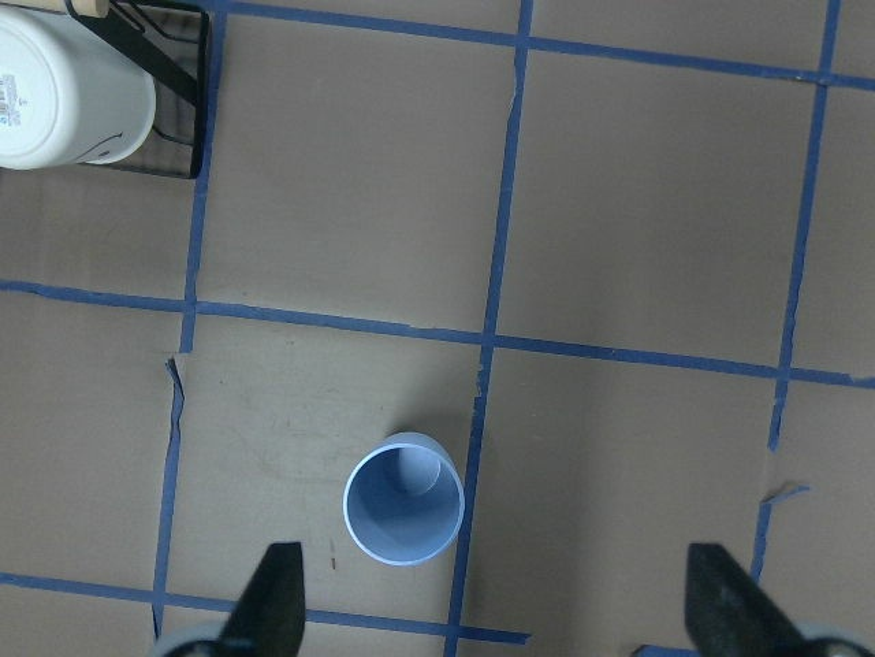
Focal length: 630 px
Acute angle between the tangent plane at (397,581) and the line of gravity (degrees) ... 90
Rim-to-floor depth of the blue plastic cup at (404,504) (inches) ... 4.0
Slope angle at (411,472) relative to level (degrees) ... 4
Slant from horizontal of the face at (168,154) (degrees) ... 7
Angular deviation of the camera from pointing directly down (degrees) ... 1
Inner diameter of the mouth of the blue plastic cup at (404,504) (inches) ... 2.9
